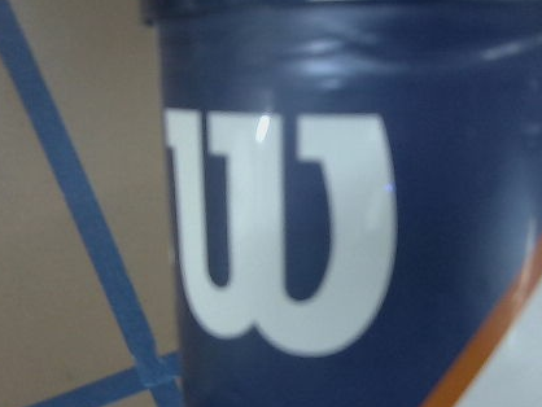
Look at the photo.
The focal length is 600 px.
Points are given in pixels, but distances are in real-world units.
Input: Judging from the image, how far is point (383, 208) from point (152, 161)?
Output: That's roughly 15.3 centimetres.
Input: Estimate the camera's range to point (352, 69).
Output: 7.0 centimetres or so.
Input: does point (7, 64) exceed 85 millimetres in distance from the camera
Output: yes
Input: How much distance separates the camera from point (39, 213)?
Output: The depth is 21.5 centimetres.
